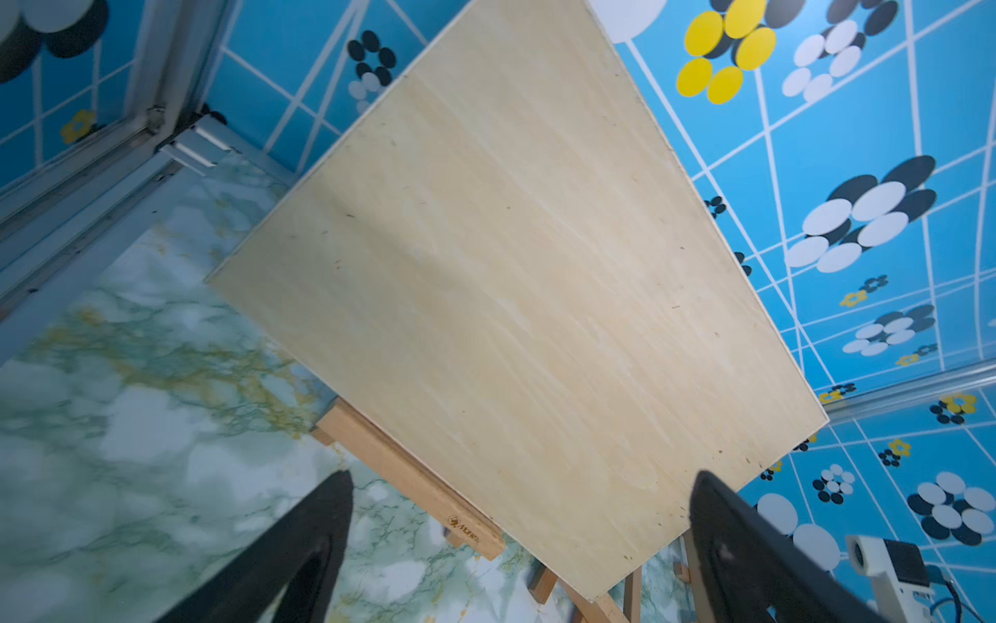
[request] Relative to the hand, does the easel at pixel (x=344, y=427) fall on the left or right?
[reply] To center on the easel at pixel (x=344, y=427), the arm must translate left.
[request] Work out how far left or right the plywood board at pixel (x=496, y=273) is from the claw. (in centimetres)
[reply] Measured left/right from the fingertips, the plywood board at pixel (x=496, y=273) sits 1.3 cm left.
[request] would 7 cm of forward travel leave the gripper short of the plywood board at pixel (x=496, y=273)
Yes or no?
[reply] yes
[request] How deep is the easel at pixel (x=344, y=427) relative to the fingertips, in the gripper's pointing direction (centimetres)?
[reply] Looking down the gripper's axis, the fingertips are behind the easel at pixel (x=344, y=427) by 14.0 cm.
